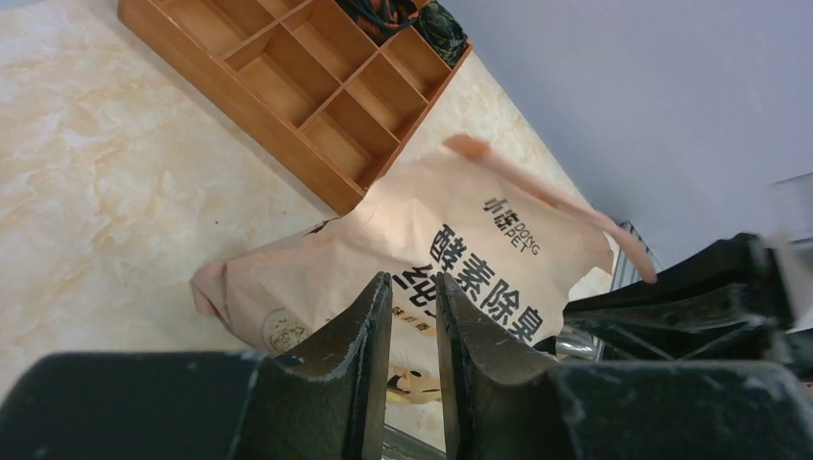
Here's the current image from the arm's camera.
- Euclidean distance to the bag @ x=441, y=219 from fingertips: 8.9 cm
